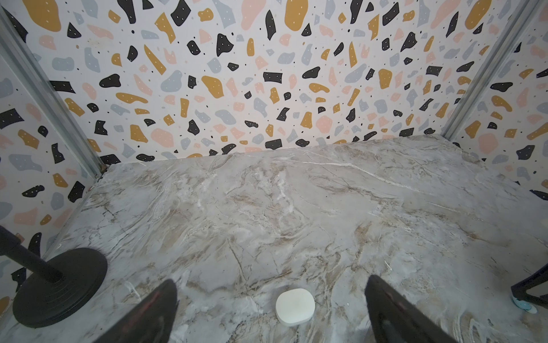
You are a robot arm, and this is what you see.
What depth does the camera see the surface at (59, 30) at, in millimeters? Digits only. 377
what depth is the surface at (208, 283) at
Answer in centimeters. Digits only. 32.6
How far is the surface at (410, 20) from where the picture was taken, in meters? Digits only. 0.483
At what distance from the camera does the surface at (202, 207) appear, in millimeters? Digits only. 446
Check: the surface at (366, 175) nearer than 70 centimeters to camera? yes
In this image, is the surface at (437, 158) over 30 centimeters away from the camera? yes
